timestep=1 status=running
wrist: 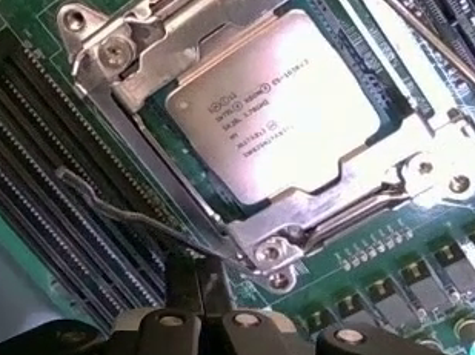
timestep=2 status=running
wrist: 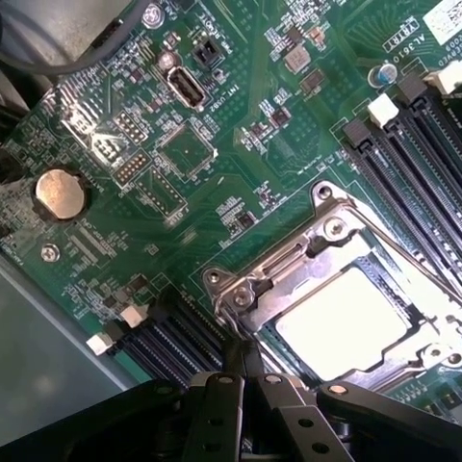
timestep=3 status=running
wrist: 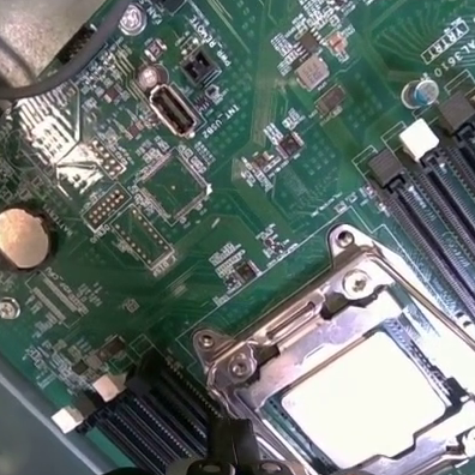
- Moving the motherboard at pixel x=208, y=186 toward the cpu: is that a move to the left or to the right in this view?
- right
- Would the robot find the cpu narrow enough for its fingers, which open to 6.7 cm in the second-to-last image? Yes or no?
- yes
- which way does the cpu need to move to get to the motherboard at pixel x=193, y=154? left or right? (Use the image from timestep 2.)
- left
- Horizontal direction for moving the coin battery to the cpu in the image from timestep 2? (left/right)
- right
